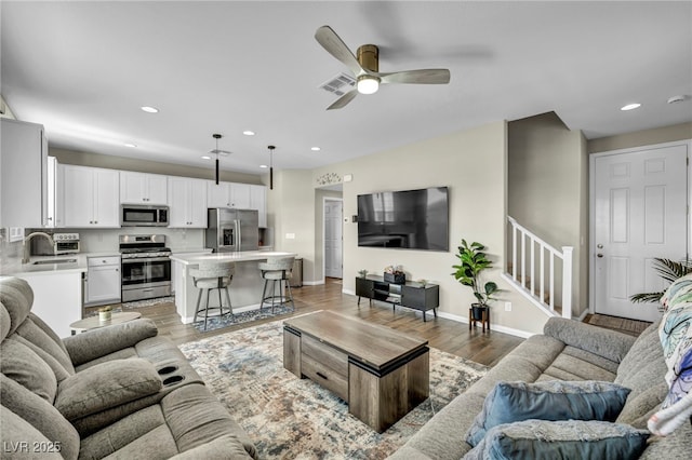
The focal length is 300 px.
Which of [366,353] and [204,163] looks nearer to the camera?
[366,353]

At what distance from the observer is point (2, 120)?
2.43m

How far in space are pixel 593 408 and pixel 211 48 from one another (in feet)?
9.94

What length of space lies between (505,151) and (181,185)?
233 inches

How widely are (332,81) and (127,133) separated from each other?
11.2 feet

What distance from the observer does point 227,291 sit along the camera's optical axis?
4.24m

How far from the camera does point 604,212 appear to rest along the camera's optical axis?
14.3 feet

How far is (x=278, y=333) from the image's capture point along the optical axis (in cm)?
370

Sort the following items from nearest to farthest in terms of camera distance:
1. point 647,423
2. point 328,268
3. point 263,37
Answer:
point 647,423
point 263,37
point 328,268

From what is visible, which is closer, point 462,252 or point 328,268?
point 462,252

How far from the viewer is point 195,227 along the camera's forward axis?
20.8 feet

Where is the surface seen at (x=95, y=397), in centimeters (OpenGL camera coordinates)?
(-111, -74, -131)

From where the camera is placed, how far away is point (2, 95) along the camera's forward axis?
300 centimetres

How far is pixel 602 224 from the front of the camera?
4.37m

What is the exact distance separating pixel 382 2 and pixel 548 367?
2541 mm

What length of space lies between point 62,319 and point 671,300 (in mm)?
4856

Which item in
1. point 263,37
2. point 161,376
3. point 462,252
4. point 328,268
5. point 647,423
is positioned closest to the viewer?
point 647,423

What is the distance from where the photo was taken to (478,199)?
4.05 meters

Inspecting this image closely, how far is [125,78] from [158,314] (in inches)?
131

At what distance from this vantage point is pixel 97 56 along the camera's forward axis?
7.77 ft

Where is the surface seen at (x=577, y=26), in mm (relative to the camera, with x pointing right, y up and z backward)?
(1579, 1388, -2012)

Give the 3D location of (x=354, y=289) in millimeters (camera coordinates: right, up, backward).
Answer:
(160, -1183, -5824)

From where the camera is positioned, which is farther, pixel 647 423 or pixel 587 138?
pixel 587 138
